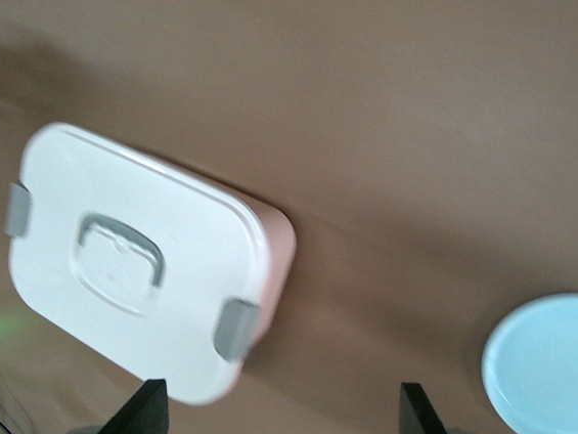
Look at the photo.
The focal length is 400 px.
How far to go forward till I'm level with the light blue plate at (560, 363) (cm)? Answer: 26 cm
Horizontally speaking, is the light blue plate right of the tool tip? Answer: Yes
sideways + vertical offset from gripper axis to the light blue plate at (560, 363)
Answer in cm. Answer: 29 cm right; 10 cm down
